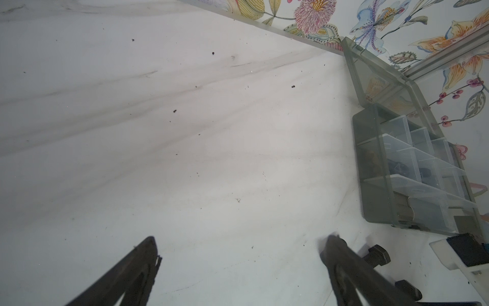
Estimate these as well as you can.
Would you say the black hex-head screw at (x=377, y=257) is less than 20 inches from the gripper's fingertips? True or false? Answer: True
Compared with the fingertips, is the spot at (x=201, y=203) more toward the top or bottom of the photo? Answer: The spot at (x=201, y=203) is nearer the top of the photo than the fingertips.
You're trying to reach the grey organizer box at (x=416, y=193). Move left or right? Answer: It's right for the grey organizer box at (x=416, y=193).
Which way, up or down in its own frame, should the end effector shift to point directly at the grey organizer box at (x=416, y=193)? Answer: You'd move down.
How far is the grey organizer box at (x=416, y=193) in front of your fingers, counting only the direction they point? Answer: About 7.2 inches, forward only.
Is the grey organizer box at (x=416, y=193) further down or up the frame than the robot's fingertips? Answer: In the frame, the grey organizer box at (x=416, y=193) appears further up.
